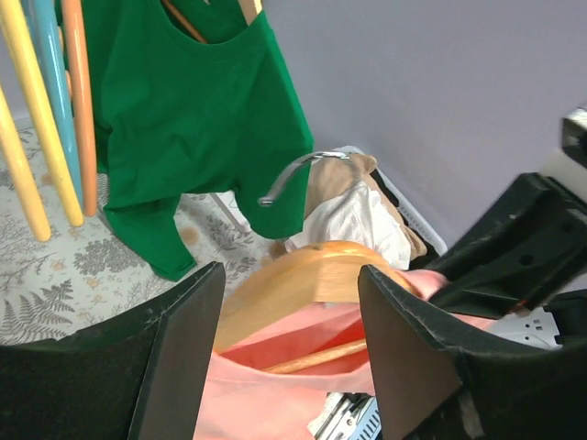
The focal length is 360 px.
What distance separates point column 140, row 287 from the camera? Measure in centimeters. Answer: Maybe 59.5 cm.
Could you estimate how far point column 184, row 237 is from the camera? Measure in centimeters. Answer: Close to 67.4 cm.
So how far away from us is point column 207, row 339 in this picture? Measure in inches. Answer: Its depth is about 4.9 in.
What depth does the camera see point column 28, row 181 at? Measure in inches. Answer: Its depth is about 9.0 in.
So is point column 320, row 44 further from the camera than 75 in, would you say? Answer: Nope
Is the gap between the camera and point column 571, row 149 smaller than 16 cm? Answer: Nope
